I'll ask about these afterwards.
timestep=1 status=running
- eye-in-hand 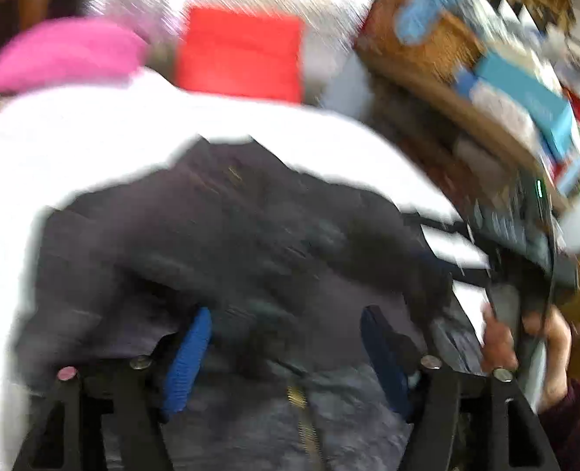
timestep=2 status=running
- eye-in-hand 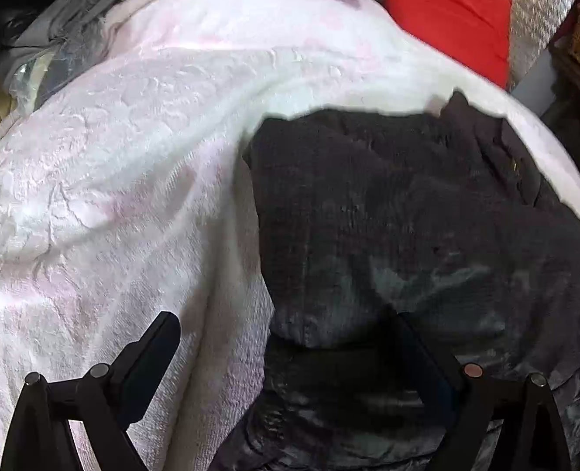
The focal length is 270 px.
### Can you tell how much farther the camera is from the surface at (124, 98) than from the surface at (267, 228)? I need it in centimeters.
9.4 cm more distance.

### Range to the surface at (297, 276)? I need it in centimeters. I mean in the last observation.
The camera is 11.0 cm from the surface at (297, 276).

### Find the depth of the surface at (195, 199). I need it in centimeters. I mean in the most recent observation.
The depth is 15.2 cm.

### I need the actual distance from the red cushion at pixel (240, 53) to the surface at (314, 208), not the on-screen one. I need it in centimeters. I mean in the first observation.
Around 61.6 cm.

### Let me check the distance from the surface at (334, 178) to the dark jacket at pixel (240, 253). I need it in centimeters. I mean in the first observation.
It comes to 29.2 cm.

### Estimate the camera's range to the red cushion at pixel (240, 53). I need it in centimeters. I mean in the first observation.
It's about 66.8 cm away.

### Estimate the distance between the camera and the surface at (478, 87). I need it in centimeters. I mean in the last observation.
Maybe 35.4 cm.

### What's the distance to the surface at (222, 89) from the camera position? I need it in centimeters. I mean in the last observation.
I'd say 21.6 cm.

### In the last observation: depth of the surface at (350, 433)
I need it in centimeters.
Roughly 8.1 cm.

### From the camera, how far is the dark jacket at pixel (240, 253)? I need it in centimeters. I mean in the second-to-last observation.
28.9 cm, roughly.

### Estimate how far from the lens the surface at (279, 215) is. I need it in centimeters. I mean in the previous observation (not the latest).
Roughly 35.1 cm from the viewpoint.

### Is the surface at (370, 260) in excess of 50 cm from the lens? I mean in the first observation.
No

